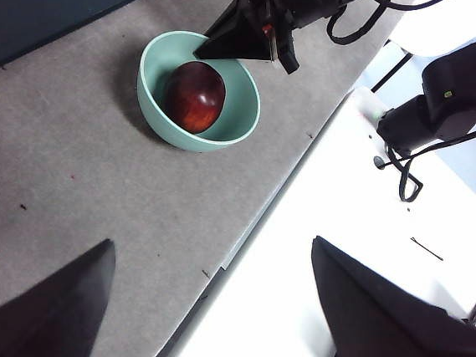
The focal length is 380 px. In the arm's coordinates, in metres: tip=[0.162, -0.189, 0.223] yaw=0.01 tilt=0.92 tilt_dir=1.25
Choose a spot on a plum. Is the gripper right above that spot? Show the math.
Plum: pixel (193, 94)
Where the gripper would land: (109, 315)
Error right in the image ≈ 0.038 m
Error up in the image ≈ 0.173 m
Image right, in the arm's axes = (cos(yaw), sin(yaw)) = (cos(0.01), sin(0.01)) = (1.000, 0.010)
Image up, in the arm's axes = (-sin(yaw), cos(yaw)) = (-0.010, 1.000)
Move = error right × image right + error up × image up = 0.038 × (1.000, 0.010) + 0.173 × (-0.010, 1.000) = (0.036, 0.173) m
New position = tip + move = (0.162, -0.189) + (0.036, 0.173) = (0.198, -0.016) m
Distance to move = √(0.036² + 0.173²) = 0.177 m
Lined up (within 0.02 m)? 0.177 ≥ 0.02, so no
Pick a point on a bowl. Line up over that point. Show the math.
Bowl: pixel (235, 127)
Where the gripper would land: (109, 315)
Error right in the image ≈ 0.092 m
Error up in the image ≈ 0.170 m
Image right, in the arm's axes = (cos(yaw), sin(yaw)) = (cos(0.01), sin(0.01)) = (1.000, 0.010)
Image up, in the arm's axes = (-sin(yaw), cos(yaw)) = (-0.010, 1.000)
Move = error right × image right + error up × image up = 0.092 × (1.000, 0.010) + 0.170 × (-0.010, 1.000) = (0.090, 0.171) m
New position = tip + move = (0.162, -0.189) + (0.090, 0.171) = (0.252, -0.018) m
Distance to move = √(0.090² + 0.171²) = 0.193 m
Lined up before moving (within 0.02 m)? 0.193 ≥ 0.02, so no
